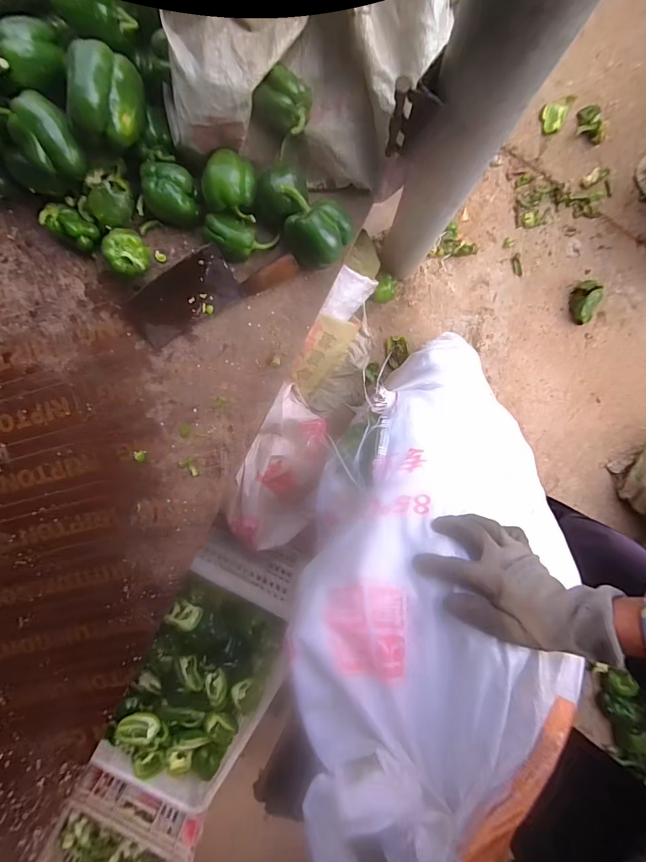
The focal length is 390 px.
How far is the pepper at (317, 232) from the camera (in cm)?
55.8
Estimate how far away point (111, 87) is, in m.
0.445
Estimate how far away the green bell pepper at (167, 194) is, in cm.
56.2
